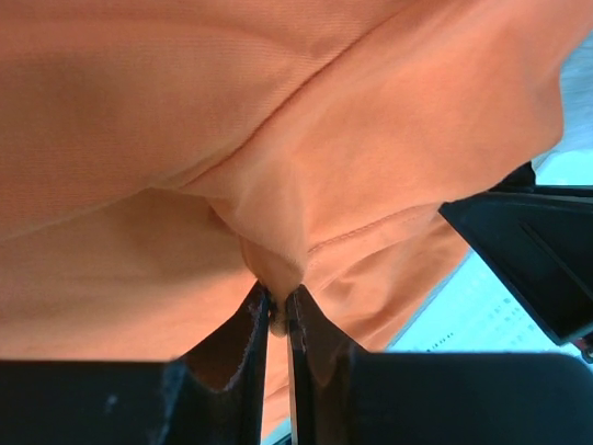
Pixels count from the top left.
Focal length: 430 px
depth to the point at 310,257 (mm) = 161
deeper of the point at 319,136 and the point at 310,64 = point at 319,136
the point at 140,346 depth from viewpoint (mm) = 148
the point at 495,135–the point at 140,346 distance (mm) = 148
